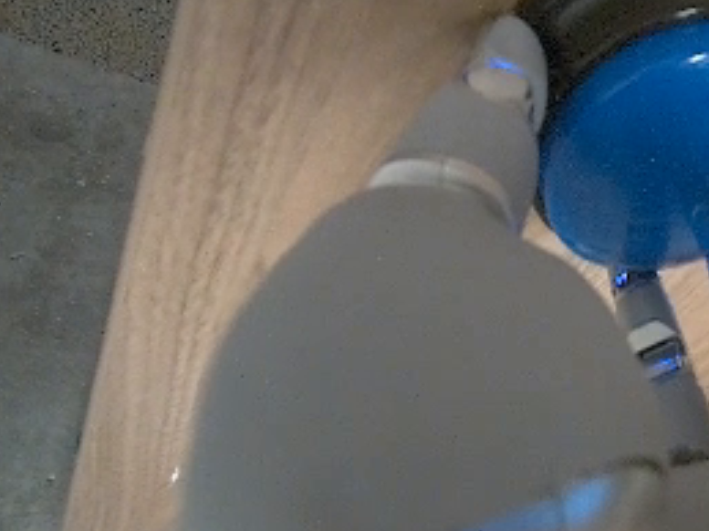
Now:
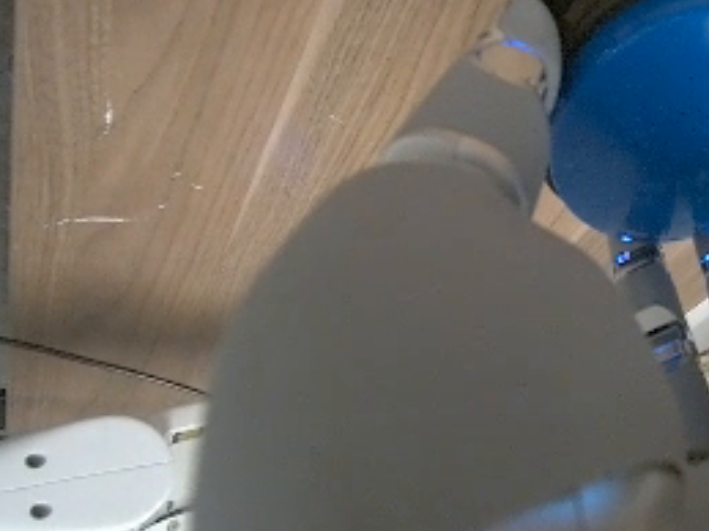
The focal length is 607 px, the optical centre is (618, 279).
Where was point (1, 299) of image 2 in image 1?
[64, 470]
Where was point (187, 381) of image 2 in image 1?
out of view
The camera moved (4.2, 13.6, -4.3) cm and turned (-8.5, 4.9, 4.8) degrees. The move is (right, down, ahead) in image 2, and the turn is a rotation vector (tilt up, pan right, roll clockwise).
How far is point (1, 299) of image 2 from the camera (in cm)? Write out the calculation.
Match in image 1: (64, 470)
Lens distortion: small, but non-square pixels can throw off triangulation
Depth by eye ≈ 74.7 cm
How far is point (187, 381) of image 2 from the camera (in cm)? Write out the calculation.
Match in image 1: out of view, so can't triangulate
Depth by eye ≈ 56.2 cm
